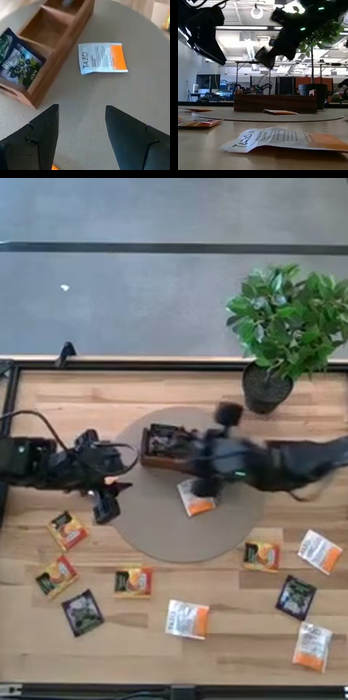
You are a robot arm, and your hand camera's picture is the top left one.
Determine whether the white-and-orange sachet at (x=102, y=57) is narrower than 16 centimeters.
yep
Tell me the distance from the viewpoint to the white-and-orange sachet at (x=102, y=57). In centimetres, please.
Around 27.3 centimeters.
